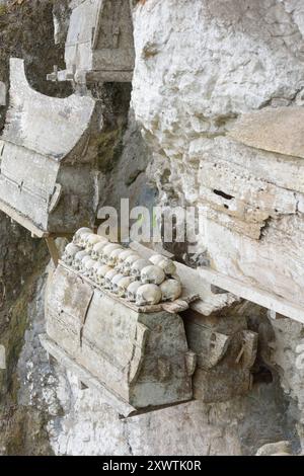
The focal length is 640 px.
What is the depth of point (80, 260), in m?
4.15
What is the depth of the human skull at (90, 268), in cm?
398.8
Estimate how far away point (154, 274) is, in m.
3.53
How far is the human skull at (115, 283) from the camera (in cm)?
366.3
